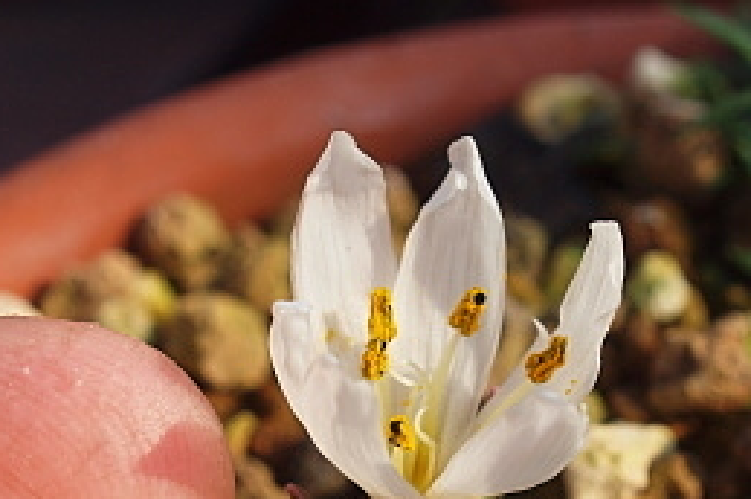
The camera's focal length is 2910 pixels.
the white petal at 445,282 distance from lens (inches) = 4.9
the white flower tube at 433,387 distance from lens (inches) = 4.9
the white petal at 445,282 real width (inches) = 0.2
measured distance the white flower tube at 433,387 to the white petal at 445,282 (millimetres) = 5
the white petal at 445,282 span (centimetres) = 1.4
